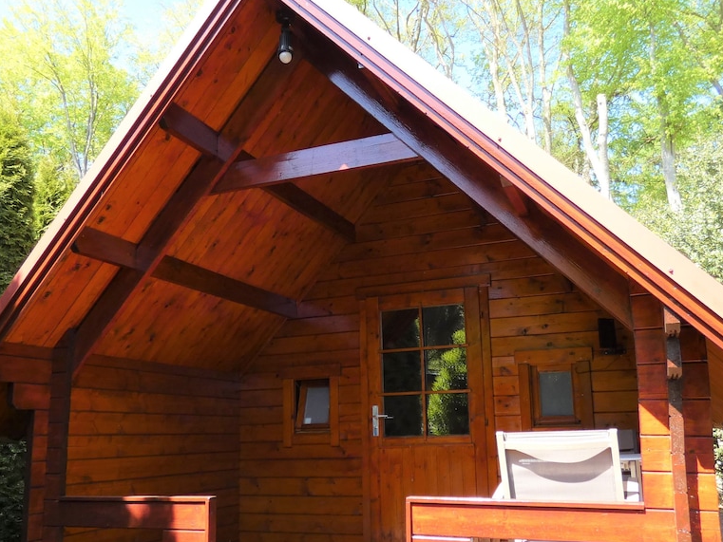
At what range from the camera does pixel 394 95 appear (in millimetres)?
3946

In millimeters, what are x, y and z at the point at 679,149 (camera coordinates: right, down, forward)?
(7276, -2764, 16904)

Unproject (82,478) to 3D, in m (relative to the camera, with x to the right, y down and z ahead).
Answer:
(-1.79, 1.33, 4.53)

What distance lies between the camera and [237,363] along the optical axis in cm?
625

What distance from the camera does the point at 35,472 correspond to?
13.8 feet

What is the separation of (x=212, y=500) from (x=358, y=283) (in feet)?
9.24

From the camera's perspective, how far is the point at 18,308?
387 cm

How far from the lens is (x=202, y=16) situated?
3.78 meters

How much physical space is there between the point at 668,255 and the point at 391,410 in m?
3.36

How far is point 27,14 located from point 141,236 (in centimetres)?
1297

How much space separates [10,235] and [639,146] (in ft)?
50.7

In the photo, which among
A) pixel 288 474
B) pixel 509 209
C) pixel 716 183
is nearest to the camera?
pixel 509 209

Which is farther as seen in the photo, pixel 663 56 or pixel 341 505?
pixel 663 56

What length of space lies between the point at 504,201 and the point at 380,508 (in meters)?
3.19

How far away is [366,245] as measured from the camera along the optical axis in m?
6.18

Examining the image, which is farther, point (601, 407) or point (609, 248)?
point (601, 407)

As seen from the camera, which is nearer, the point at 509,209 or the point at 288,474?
the point at 509,209

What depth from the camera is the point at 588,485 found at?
338 centimetres

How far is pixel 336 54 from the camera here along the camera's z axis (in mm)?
4119

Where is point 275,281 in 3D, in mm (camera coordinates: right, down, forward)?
(-699, 88, 5902)

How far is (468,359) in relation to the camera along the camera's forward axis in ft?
18.5

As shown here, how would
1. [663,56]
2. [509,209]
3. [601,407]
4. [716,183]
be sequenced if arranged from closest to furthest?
[509,209] → [601,407] → [716,183] → [663,56]

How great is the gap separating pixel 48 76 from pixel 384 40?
13.8 m
